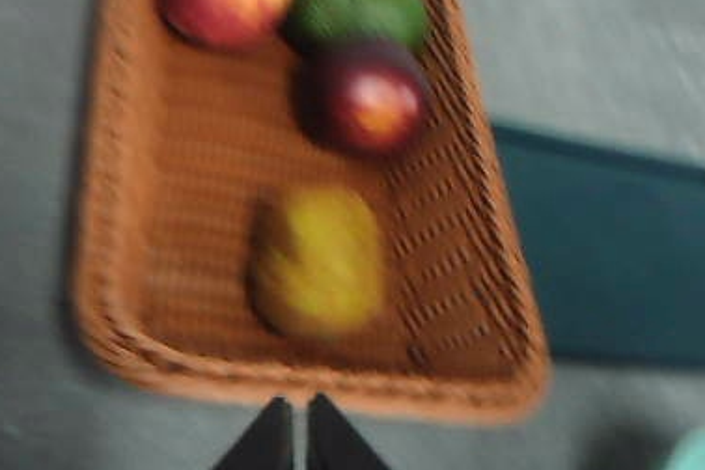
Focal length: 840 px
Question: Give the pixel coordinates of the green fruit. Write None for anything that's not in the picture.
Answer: (x=357, y=4)

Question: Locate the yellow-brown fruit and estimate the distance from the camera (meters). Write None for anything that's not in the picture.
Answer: (x=319, y=258), 0.342 meters

